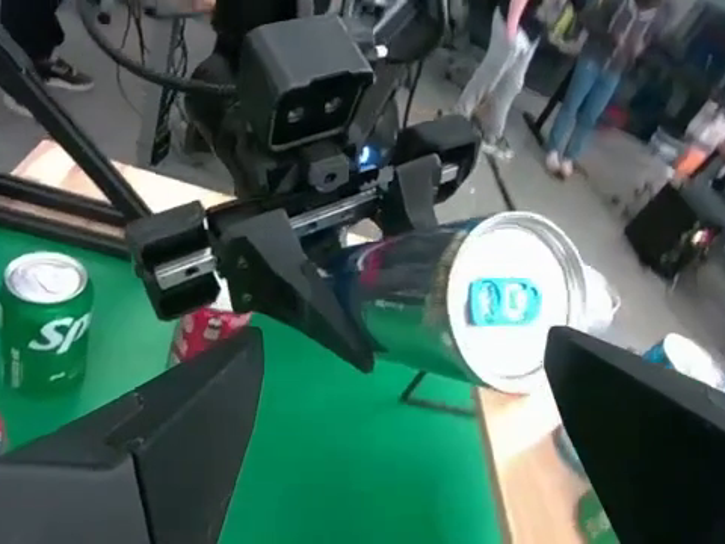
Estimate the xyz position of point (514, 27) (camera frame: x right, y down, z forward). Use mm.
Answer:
(927, -1488, 2940)

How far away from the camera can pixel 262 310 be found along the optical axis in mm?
236

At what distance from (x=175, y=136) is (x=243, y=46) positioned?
1.730 meters

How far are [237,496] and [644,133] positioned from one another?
560.8 cm

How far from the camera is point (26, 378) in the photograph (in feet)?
1.346

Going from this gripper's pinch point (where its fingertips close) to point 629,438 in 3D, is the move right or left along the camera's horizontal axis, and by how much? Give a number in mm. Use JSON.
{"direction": "right", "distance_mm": 31}

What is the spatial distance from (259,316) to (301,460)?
0.184 m

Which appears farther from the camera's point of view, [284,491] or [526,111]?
[526,111]

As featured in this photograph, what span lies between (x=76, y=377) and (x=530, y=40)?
3.286 meters

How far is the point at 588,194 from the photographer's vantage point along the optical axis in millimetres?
3715

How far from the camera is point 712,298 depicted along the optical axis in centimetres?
318.4

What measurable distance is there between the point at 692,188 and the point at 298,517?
3587 millimetres

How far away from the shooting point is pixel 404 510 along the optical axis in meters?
0.491

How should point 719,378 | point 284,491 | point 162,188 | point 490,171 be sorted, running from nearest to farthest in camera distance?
point 719,378 < point 284,491 < point 162,188 < point 490,171

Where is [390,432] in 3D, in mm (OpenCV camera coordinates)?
(31, 180, 549)

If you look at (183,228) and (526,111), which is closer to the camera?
(183,228)

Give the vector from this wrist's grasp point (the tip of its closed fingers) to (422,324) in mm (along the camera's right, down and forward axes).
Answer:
(6, -2, 38)

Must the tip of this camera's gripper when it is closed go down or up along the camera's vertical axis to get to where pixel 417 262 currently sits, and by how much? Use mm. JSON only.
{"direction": "up", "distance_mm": 20}

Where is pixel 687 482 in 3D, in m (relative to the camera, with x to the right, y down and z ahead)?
(0.045, 0.029, 0.066)

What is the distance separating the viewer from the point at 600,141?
4736 millimetres

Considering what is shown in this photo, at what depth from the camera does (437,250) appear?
0.472ft

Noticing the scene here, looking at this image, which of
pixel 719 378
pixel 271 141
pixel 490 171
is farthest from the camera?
pixel 490 171

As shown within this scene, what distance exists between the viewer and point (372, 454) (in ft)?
1.713

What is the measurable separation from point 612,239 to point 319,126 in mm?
3485

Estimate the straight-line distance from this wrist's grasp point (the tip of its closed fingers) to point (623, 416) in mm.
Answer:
43

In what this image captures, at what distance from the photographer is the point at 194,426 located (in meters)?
0.073
